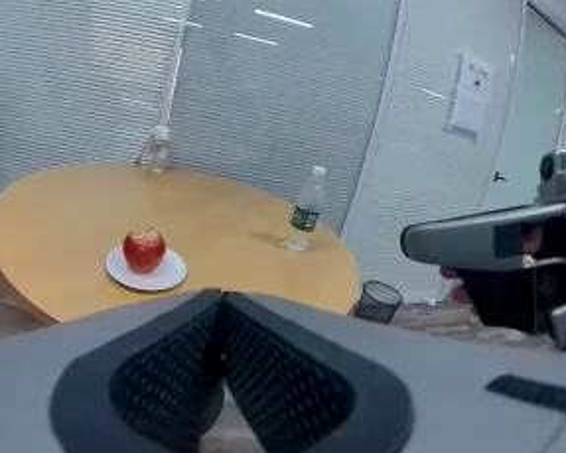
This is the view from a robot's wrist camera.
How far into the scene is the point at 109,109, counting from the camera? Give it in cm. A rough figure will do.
It's about 111 centimetres away.

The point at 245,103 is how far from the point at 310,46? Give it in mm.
Approximately 427 millimetres.

